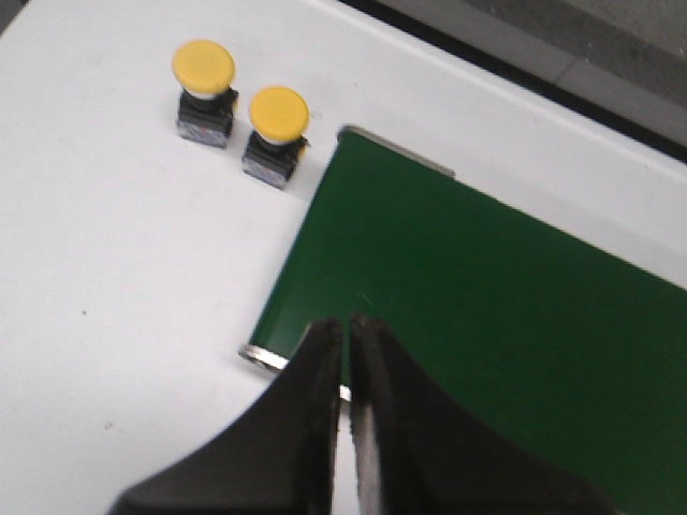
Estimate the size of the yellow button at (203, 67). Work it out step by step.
True size: about 3.7 cm
Edges: (173, 67), (234, 67)
Size in pixels = 234 - 173 = 61 px
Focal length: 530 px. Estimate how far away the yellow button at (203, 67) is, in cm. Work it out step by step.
Distance = focal length * true size / size in pixels = 530 * 3.7 / 61 = 32.1 cm
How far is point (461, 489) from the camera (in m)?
0.06
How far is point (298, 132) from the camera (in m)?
0.33
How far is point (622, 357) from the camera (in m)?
0.34
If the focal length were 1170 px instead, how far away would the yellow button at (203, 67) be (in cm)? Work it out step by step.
Distance = focal length * true size / size in pixels = 1170 * 3.7 / 61 = 71.0 cm
